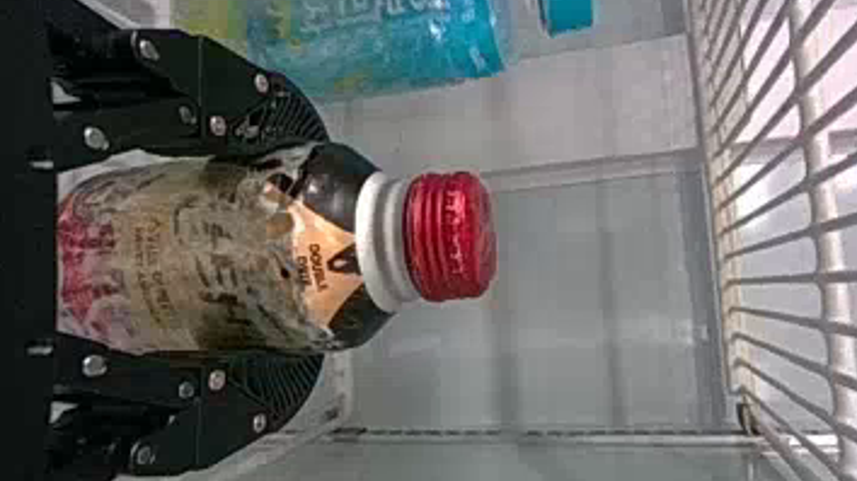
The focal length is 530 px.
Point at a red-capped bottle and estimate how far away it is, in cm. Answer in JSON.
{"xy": [269, 255], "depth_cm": 13.9}
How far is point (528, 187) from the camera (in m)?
0.390
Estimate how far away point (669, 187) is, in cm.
37.0
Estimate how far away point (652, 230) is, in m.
0.372
